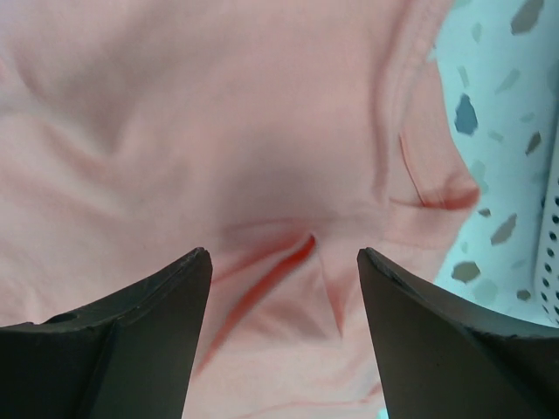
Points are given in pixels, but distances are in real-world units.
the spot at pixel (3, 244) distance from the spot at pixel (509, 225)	0.275 m
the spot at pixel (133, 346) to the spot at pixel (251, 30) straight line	0.128 m
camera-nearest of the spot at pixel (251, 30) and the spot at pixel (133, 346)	the spot at pixel (133, 346)
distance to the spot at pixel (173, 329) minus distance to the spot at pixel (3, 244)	-0.055 m
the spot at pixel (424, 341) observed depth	0.080 m
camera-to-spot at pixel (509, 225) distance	0.211 m
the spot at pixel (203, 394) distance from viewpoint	0.214 m
